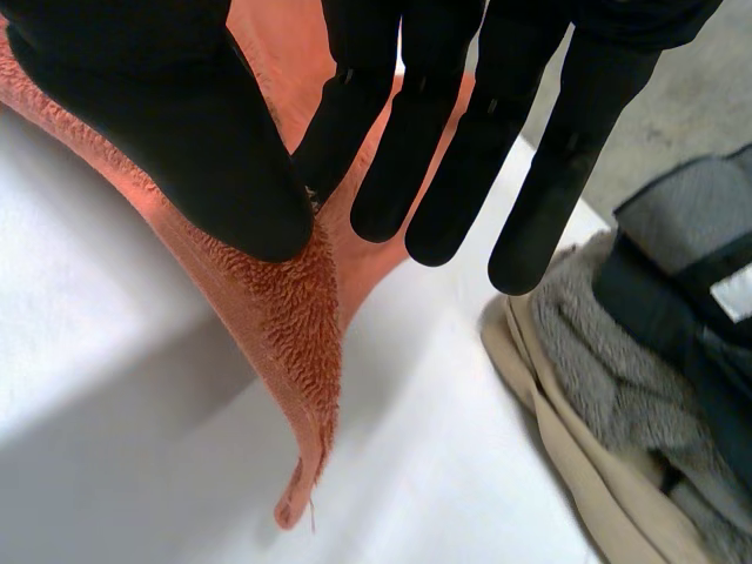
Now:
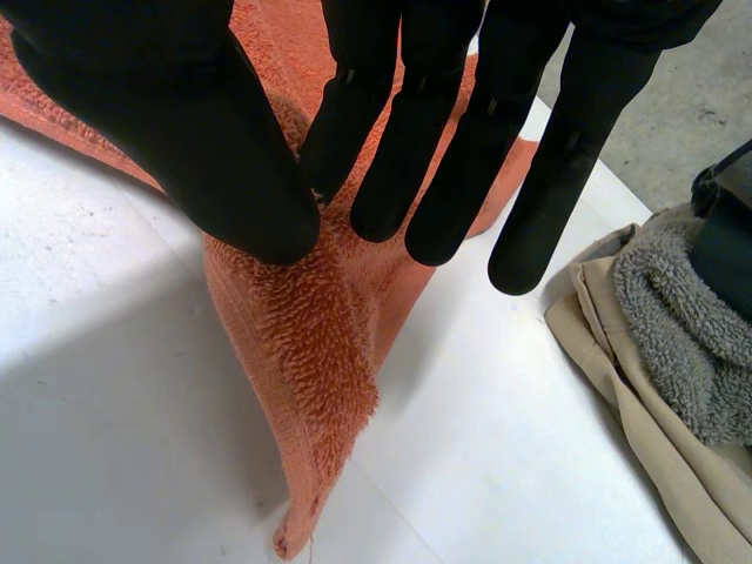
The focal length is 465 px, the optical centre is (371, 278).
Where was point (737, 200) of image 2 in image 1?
[632, 240]
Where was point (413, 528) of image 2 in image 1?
[338, 525]
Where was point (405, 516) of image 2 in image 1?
[332, 516]
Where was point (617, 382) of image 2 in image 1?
[536, 395]
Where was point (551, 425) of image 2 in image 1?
[475, 435]
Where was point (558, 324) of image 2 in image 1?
[491, 343]
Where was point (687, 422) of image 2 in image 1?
[593, 430]
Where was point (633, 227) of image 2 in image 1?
[574, 248]
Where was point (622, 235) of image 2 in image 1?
[565, 255]
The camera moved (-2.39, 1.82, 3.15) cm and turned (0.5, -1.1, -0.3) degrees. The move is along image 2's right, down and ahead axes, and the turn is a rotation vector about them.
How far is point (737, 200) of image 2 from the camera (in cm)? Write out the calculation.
Match in image 1: (632, 240)
Lens distortion: small
Without the rotation = (632, 240) rotated by (-0.5, 1.1, 0.3) degrees = (644, 245)
Disparity in x = 644 - 737 = -93 px
Pixels from centre = 644 - 371 = 273 px
Depth = (focal length * move right - pixels from centre * move ahead) / disparity = (465 * (-2.39) - 273 * 3.15) / (-93) = (-1111.35 - 859.95) / (-93) = -1971.3 / (-93) = 21.2 cm
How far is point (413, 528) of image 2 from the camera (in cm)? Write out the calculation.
Match in image 1: (338, 525)
Lens distortion: small
Without the rotation = (338, 525) rotated by (-0.5, 1.1, 0.3) degrees = (346, 530)
Disparity in x = 346 - 413 = -67 px
Pixels from centre = 346 - 371 = -25 px
Depth = (focal length * move right - pixels from centre * move ahead) / disparity = (465 * (-2.39) - (-25) * 3.15) / (-67) = (-1111.35 - (-78.75)) / (-67) = -1032.6 / (-67) = 15.4 cm
